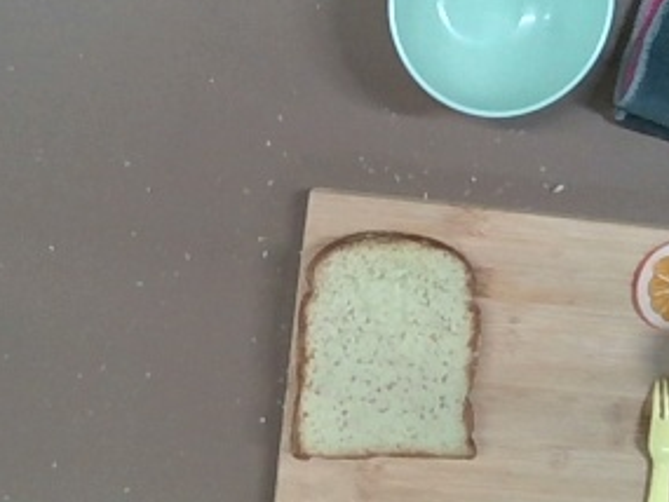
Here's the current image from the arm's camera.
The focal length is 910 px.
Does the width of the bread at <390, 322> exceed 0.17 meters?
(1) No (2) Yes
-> 1
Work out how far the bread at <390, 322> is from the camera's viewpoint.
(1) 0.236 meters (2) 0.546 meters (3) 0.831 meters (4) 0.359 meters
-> 2
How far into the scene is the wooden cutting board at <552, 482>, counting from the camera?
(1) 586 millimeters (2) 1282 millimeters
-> 1
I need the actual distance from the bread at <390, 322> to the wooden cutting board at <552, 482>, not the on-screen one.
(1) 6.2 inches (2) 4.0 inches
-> 1
